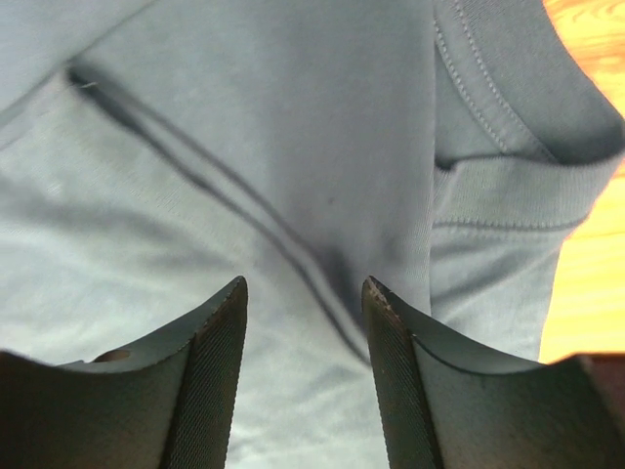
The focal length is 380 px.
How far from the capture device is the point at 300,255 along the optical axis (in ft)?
0.521

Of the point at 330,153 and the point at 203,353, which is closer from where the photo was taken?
the point at 203,353

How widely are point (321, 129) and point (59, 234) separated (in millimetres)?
122

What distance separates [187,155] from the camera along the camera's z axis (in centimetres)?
14.1

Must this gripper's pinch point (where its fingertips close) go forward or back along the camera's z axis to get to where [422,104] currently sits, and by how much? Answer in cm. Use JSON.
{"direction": "back", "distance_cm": 2.3}

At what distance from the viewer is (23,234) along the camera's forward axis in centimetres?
16.3

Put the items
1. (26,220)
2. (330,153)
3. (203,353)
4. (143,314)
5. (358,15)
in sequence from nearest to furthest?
(203,353), (358,15), (330,153), (26,220), (143,314)

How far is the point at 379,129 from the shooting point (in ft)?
0.431

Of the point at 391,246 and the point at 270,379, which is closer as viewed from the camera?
the point at 391,246

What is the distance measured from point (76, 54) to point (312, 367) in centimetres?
16.6

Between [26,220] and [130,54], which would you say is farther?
[26,220]

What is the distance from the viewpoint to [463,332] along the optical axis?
175 mm

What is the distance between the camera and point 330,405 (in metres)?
0.208

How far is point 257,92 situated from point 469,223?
93mm

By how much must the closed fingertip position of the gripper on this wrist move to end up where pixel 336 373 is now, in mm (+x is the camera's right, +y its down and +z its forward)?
(16, 52, 44)

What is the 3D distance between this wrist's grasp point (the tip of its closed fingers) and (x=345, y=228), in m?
0.027

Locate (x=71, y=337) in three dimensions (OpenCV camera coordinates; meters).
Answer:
(-0.122, 0.054, 0.194)

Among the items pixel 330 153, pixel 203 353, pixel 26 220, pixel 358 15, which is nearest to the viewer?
pixel 203 353

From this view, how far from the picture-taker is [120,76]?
0.420ft

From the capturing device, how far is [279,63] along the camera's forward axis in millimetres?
123

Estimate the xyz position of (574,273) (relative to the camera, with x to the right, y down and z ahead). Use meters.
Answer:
(0.111, 0.017, 0.155)

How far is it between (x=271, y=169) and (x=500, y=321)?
12.3 centimetres

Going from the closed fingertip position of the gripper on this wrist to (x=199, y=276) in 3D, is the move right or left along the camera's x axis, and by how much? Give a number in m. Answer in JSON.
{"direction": "left", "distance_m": 0.047}

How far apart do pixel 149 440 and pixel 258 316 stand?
0.114 m

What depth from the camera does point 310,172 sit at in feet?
0.462

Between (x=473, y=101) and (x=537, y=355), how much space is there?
129 mm

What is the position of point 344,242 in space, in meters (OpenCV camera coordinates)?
(0.015, 0.004, 0.154)
